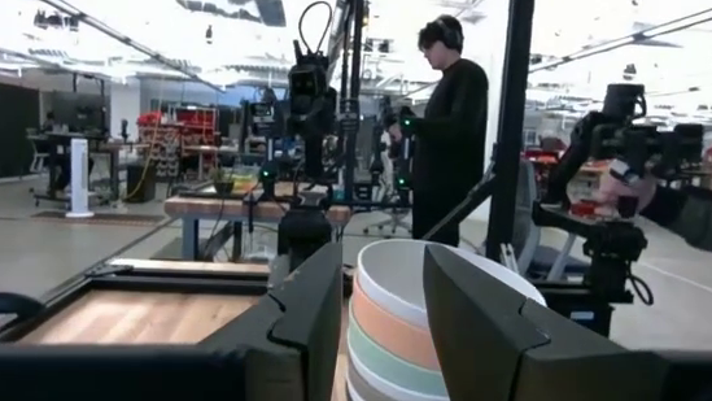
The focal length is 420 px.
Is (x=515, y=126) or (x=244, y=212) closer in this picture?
(x=515, y=126)

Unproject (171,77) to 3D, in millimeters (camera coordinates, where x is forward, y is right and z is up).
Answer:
(5556, -2474, 1656)

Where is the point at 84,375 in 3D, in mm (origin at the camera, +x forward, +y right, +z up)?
(35, -23, -15)

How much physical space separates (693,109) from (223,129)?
584.7 cm

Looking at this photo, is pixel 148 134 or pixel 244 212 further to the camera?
pixel 148 134

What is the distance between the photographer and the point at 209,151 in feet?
17.921

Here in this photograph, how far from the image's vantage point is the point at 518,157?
76.0 centimetres

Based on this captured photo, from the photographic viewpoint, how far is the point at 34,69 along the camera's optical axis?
5.302 metres

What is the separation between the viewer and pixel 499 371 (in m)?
0.067

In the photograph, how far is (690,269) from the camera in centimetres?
464.2

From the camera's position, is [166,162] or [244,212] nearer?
[244,212]

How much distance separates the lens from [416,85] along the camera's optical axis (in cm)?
528.0

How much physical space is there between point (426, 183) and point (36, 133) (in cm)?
550.5

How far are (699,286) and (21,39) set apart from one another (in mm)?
7966

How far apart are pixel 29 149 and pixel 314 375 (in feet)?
23.226

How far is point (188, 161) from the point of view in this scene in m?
5.742

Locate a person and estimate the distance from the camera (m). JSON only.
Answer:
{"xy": [453, 123], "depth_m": 1.798}

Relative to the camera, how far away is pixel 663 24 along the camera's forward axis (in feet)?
15.525
